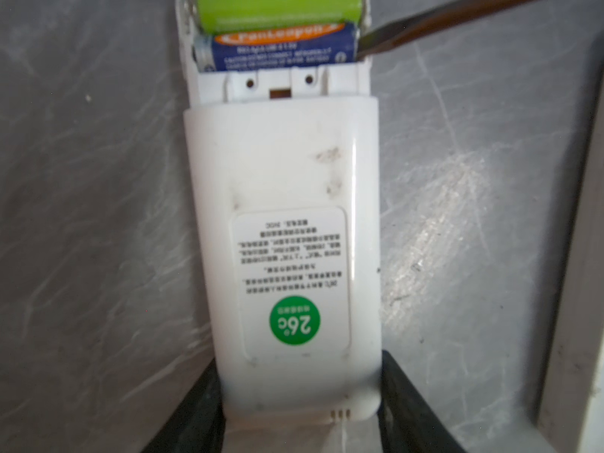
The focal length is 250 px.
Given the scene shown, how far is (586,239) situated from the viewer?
0.085 meters

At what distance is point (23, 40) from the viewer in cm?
7.7

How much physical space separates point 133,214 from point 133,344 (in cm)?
4.6

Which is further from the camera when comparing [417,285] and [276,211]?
[417,285]

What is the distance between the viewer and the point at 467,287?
9.4 cm

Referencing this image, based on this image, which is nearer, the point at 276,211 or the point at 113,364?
the point at 276,211

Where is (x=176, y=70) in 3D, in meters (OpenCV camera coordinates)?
(-0.040, -0.046, 0.079)

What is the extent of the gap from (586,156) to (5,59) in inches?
7.50

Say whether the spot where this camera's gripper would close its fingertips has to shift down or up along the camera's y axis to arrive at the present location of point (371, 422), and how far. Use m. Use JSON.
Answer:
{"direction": "down", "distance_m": 0.026}

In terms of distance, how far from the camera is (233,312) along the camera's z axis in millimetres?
74

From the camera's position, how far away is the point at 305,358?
0.253ft

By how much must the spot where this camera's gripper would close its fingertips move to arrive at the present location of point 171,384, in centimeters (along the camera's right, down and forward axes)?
(-5.0, 0.8, 0.5)

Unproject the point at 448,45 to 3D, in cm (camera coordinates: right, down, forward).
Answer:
(4.5, -5.3, 7.8)

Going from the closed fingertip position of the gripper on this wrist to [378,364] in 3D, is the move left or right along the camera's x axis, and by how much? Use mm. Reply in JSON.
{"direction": "right", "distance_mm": 25}

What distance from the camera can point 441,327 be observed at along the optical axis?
0.319 ft

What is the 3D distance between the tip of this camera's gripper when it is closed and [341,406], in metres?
0.020

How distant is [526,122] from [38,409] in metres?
0.205

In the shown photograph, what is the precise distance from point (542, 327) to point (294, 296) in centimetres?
10.0

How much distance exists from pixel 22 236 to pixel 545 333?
0.195 m

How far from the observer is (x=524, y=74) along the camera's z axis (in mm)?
80

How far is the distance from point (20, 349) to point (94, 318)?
3.1cm

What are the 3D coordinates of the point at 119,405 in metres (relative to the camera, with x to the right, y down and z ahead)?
(-0.072, 0.066, 0.101)

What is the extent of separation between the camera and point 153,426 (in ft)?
0.339

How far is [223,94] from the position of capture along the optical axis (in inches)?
2.70
